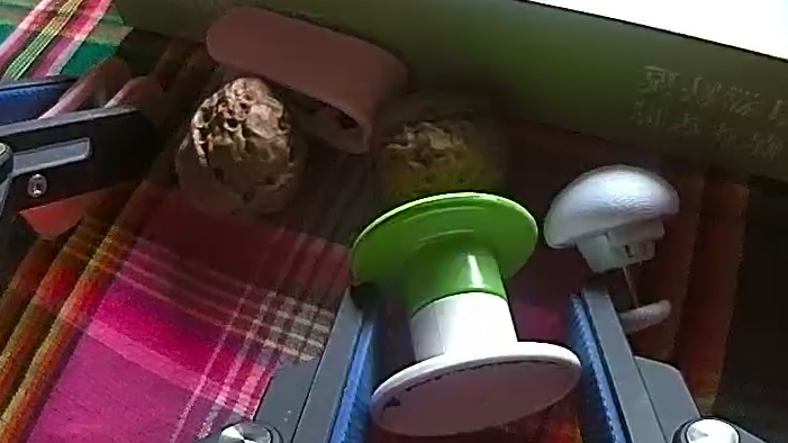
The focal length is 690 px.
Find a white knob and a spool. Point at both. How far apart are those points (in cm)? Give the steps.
White knob: pixel (608, 210), depth ≈ 11.7 cm
Spool: pixel (461, 323), depth ≈ 10.2 cm
Offset across the image ≈ 2.9 cm
Depth offset = 11.7 - 10.2 = 1.5 cm
Total distance = √(offset across the image² + depth offset²) = √(2.9² + 1.5²) = 3.3 cm
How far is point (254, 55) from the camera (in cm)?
14.9
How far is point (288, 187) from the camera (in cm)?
13.8
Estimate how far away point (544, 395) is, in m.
0.10
